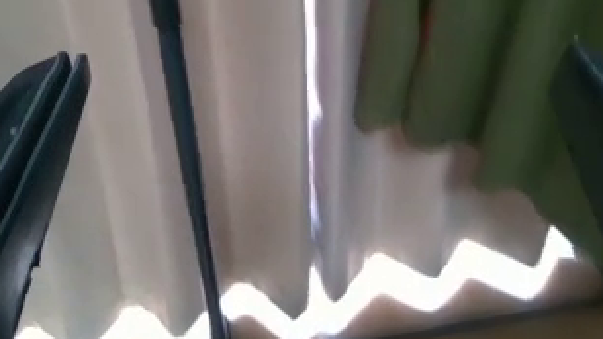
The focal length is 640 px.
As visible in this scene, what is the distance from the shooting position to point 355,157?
0.98 meters

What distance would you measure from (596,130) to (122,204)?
90.8cm

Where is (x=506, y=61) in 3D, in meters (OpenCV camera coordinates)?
(0.235, -0.126, 0.740)

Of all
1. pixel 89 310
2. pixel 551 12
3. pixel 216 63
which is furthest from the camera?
pixel 89 310

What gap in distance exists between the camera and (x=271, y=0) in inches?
29.93

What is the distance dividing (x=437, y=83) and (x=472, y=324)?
0.58 metres

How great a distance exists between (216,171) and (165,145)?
13.7cm

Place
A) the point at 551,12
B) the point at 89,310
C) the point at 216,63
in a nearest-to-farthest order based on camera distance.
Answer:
the point at 551,12 → the point at 216,63 → the point at 89,310

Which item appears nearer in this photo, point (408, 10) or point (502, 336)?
point (408, 10)

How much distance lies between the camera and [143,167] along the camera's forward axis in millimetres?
905

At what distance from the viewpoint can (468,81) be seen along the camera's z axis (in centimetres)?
79.4

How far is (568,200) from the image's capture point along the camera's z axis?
81.1cm

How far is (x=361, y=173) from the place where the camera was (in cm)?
102.3

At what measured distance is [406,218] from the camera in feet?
3.77

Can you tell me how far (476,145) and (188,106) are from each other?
0.43 metres

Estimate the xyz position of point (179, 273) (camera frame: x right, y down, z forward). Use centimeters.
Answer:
(-20.6, 17.0, 109.2)

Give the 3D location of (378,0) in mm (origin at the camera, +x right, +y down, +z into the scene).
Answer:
(96, -212, 788)

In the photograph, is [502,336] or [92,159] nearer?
[92,159]

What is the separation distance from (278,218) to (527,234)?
0.47 meters

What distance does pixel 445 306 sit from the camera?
1.25 metres

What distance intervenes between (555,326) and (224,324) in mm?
645

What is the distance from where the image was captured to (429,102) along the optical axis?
839 mm
